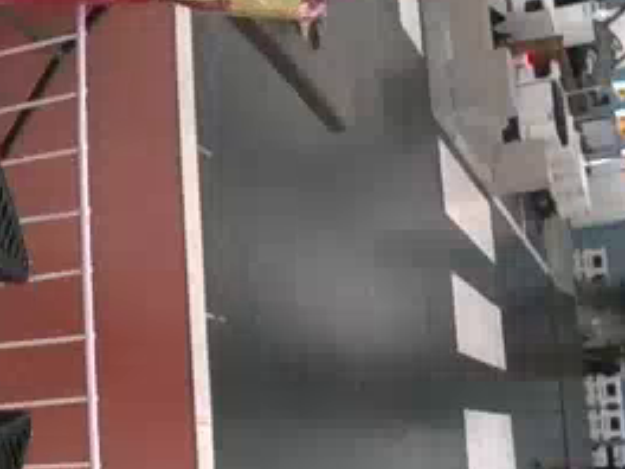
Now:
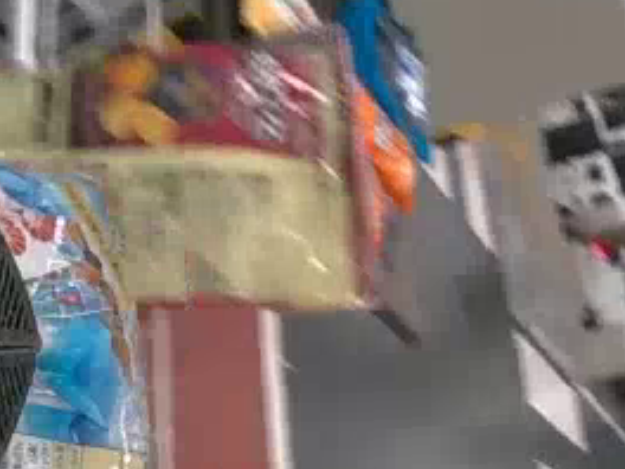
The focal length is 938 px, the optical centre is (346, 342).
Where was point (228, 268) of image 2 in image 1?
out of view
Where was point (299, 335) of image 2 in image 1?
[217, 123]
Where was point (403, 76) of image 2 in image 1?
out of view
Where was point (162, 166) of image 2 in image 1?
out of view
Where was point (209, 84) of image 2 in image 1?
out of view
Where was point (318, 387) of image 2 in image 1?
[235, 179]
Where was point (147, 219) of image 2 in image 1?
out of view
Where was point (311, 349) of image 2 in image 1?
[229, 139]
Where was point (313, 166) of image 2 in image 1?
out of view
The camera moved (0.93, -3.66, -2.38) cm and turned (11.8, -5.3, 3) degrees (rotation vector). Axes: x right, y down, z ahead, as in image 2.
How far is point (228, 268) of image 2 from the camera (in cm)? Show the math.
Match in image 1: out of view, so can't triangulate
Estimated depth ≈ 41.3 cm
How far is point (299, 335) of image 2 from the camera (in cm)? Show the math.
Match in image 1: (217, 123)
Lens distortion: small
Without the rotation = (217, 123) rotated by (-11.8, 5.3, -3) degrees = (301, 326)
Parallax in y = 326 - 335 = -9 px, too small to triangulate
Estimated depth ≈ 322.0 cm
